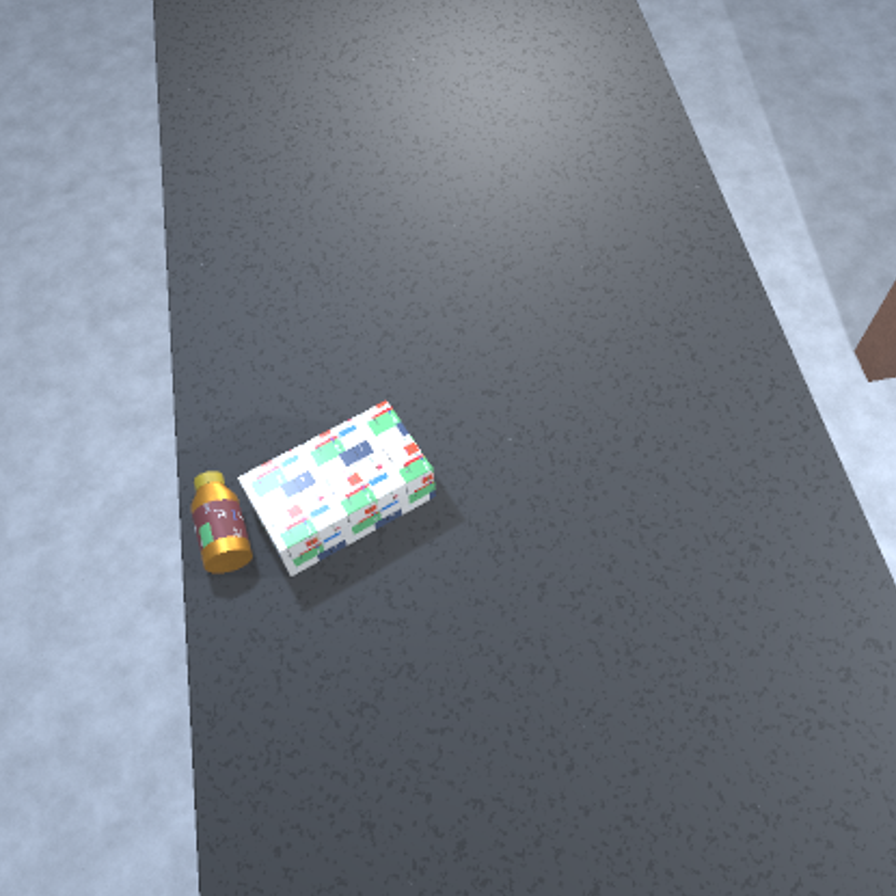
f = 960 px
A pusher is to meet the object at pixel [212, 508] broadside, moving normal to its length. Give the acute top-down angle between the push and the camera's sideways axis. 15°
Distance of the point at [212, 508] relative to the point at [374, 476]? 16 cm
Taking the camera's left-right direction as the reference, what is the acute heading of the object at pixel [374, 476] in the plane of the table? 31°
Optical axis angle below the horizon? 61°
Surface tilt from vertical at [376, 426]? 90°
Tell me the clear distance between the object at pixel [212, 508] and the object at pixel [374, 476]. 1 cm
